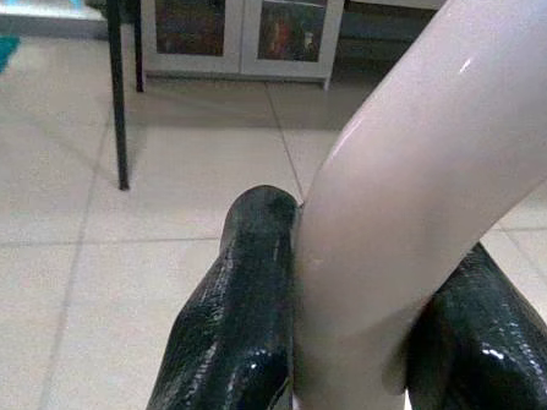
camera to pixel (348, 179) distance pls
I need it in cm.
The depth is 6.2 cm.
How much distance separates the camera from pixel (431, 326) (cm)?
The depth is 6.3 cm.
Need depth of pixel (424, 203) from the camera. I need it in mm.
I'd say 57 mm.
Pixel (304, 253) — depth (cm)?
It's roughly 6.8 cm from the lens.
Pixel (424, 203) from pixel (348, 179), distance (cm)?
Somewhere around 1.0 cm.
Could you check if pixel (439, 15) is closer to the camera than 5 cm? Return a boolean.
False
